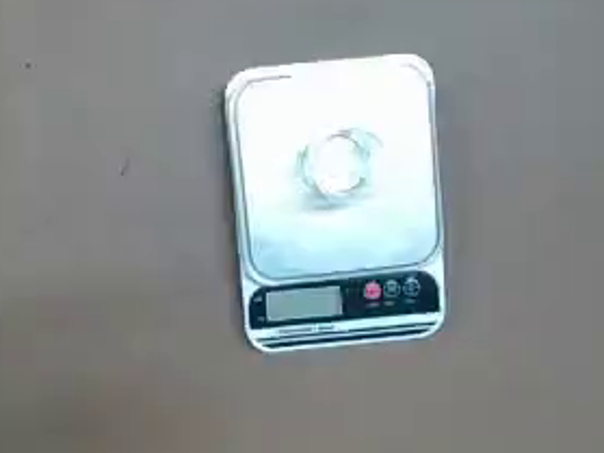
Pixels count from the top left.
What is the longest dimension of the white scale? No need to be exact. Write numbers in words.
Two hundred three millimetres

Grasp planning: width of the white scale? No need to be exact. Write numbers in words.
One hundred forty-two millimetres

the depth at the white scale? No need to be exact. Write numbers in words.
Five hundred eighty-one millimetres

